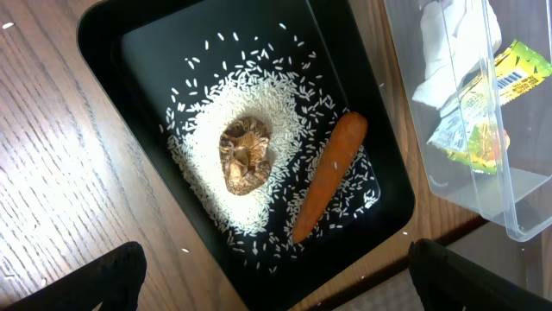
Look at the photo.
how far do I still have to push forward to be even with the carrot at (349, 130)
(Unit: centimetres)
16.5 cm

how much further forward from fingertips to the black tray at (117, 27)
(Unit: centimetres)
14.5 cm

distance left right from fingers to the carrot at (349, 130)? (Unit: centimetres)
Right: 6.5 cm

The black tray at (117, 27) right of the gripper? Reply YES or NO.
NO

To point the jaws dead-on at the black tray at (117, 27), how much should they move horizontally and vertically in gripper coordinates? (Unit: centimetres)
Left: 11.3 cm, up: 6.8 cm

